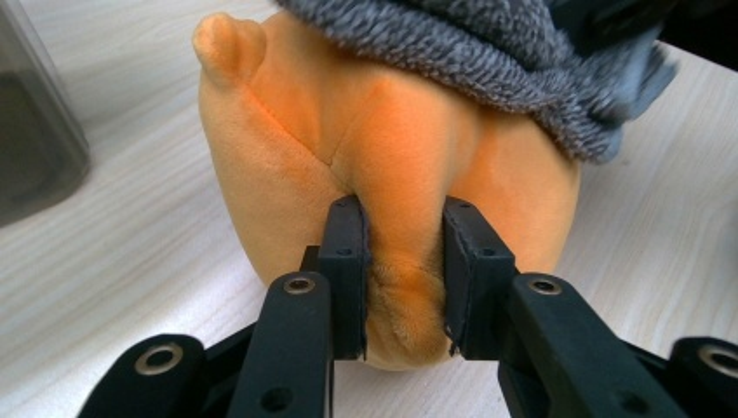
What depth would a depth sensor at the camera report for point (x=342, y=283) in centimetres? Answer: 7.7 cm
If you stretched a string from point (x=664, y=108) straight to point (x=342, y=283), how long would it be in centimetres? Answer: 32.2 cm
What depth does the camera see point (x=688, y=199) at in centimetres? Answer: 23.0 cm
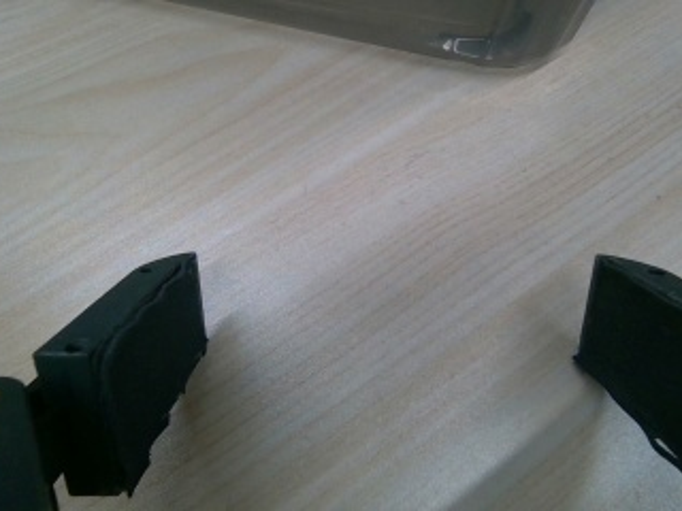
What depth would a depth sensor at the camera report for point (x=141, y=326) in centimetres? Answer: 7.0 cm
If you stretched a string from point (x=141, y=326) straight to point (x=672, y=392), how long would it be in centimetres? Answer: 8.1 cm
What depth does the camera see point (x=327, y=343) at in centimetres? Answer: 10.3 cm
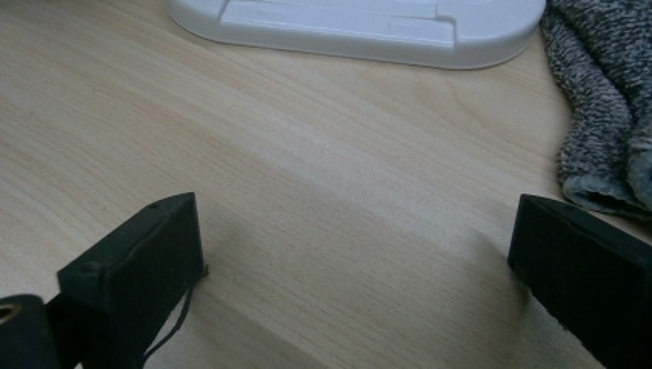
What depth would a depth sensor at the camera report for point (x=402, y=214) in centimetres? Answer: 10.7 cm
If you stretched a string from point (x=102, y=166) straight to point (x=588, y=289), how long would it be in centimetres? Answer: 13.9 cm
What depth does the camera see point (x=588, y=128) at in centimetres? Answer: 10.9 cm
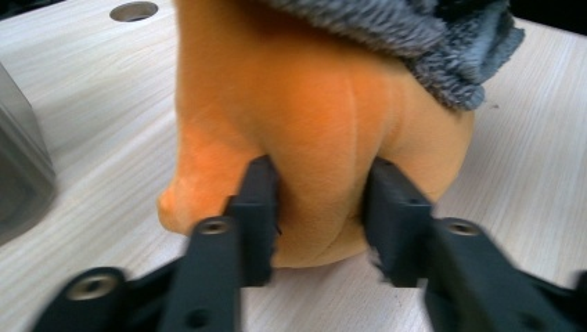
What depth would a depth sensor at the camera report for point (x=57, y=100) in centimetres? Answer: 22.6 cm
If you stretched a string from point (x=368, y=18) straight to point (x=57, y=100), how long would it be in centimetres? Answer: 25.1 cm
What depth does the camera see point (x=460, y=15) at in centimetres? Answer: 10.1 cm
